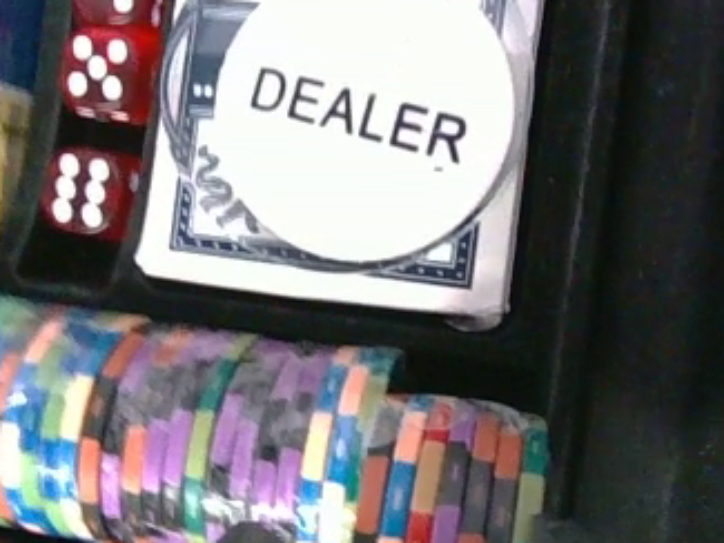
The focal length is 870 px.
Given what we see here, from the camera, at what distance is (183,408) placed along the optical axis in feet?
0.449

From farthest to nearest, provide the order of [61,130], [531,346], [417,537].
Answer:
[61,130], [531,346], [417,537]

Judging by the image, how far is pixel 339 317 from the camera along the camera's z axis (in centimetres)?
15.3

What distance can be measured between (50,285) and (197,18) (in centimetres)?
5.6

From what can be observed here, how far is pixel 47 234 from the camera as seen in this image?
16.9 centimetres

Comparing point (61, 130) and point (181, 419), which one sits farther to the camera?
point (61, 130)

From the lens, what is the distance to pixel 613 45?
0.428 feet

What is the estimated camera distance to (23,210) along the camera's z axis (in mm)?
167

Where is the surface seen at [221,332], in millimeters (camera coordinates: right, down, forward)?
(-24, 11, 151)

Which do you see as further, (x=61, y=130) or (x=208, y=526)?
(x=61, y=130)

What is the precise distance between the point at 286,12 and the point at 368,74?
1.7 centimetres

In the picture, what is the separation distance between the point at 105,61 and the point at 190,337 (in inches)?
2.18

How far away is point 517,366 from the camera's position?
14.7 centimetres

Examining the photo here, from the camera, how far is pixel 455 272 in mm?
144

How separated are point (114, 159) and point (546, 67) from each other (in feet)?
0.266

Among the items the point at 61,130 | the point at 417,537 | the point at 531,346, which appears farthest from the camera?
the point at 61,130

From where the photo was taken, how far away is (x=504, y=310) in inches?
5.64

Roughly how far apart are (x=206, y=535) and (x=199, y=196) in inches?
2.18

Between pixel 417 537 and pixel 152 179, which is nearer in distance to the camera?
pixel 417 537

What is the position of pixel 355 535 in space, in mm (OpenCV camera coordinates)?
(-1, 37, 122)

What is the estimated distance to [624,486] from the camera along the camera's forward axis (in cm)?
13.2

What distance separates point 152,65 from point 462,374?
0.266 feet

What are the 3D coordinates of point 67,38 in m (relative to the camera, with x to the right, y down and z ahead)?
(-0.056, -0.044, 0.165)
